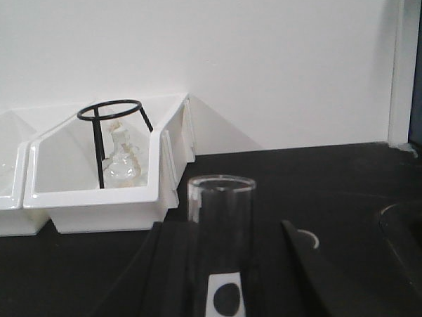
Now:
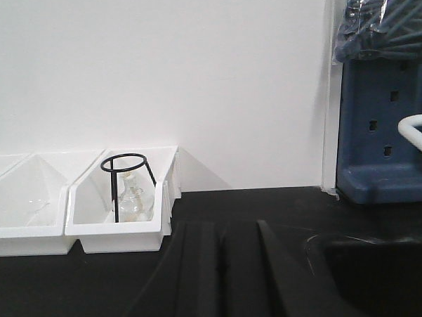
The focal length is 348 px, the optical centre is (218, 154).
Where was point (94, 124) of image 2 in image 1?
[78, 67]
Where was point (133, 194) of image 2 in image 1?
[126, 153]
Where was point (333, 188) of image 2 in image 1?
[406, 142]
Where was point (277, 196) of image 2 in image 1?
[325, 156]
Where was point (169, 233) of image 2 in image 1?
[176, 206]
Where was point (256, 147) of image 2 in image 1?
[295, 89]
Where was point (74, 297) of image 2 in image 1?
[28, 298]
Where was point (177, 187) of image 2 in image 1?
[190, 147]
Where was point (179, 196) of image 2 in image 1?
[192, 159]
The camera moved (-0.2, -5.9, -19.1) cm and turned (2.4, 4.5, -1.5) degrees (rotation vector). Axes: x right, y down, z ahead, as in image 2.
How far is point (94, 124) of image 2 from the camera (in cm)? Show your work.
In image 1: (78, 67)
Lens distortion: small
Without the rotation = (78, 67) rotated by (-2.4, -4.5, 1.5) degrees = (49, 75)
Disparity in y = 75 - 124 = -49 px
Pixels from centre = 75 - 154 = -79 px
Depth = (focal length · move down - pixels from centre · move ahead) / disparity = (348 · (-5.9) - (-79) · (-19.1)) / (-49) = (-2053.2 - 1508.9) / (-49) = -3562.1 / (-49) = 72.7 cm
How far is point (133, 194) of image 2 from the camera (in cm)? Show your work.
In image 1: (126, 153)
Lens distortion: small
Without the rotation = (126, 153) rotated by (-2.4, -4.5, 1.5) degrees = (96, 165)
Disparity in x = 96 - 133 = -37 px
Pixels from centre = 96 - 218 = -122 px
Depth = (focal length · move right - pixels from centre · move ahead) / disparity = (348 · (-0.2) - (-122) · (-19.1)) / (-37) = (-69.6 - 2330.2) / (-37) = -2399.8 / (-37) = 64.9 cm
